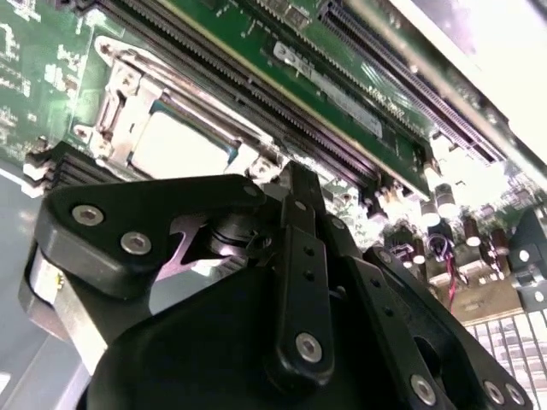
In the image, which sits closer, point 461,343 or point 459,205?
point 461,343

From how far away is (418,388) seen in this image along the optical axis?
0.214 feet

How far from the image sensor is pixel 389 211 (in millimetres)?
152

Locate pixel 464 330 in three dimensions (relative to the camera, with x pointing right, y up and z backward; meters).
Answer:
(0.057, -0.038, -0.099)

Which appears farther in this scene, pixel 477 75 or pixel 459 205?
pixel 459 205

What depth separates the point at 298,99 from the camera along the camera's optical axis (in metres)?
0.102

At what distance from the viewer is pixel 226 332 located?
0.069m

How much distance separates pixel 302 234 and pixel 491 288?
0.134m

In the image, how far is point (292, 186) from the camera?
134mm

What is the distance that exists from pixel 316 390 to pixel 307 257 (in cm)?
3.4

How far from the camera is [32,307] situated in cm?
8.4

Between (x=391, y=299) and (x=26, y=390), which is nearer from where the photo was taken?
(x=391, y=299)

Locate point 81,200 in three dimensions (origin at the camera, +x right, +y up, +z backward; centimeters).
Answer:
(-4.5, 0.0, -7.9)

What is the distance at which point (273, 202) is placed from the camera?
0.123 m

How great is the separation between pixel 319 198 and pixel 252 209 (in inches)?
1.46

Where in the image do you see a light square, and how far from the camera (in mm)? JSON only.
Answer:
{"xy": [174, 145], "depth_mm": 160}

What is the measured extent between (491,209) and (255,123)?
0.121 m

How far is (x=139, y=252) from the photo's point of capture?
75mm
